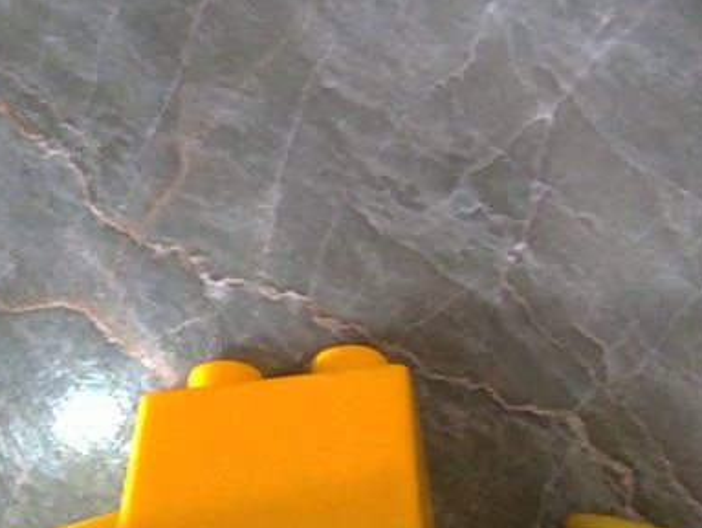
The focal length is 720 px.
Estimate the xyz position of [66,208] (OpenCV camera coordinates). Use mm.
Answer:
(-38, -7, 97)

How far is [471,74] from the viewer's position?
0.09m

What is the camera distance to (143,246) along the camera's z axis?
0.315 ft

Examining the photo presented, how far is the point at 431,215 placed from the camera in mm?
91

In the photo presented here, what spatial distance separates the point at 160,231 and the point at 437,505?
0.05 m

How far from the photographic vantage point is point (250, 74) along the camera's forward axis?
93mm

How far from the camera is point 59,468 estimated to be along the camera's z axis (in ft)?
0.33

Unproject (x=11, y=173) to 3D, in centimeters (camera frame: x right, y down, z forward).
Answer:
(-4.6, -1.2, 9.7)

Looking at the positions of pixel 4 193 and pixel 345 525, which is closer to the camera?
pixel 345 525

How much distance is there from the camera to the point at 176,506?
0.08m

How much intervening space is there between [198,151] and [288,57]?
0.055 feet

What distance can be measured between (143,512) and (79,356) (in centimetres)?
2.9

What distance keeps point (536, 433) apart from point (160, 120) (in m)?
0.06

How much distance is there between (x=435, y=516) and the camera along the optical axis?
0.09m

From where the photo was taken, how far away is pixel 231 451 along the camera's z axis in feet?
0.26

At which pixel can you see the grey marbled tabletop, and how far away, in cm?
(545, 114), 8.9 cm

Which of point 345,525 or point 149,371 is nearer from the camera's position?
point 345,525
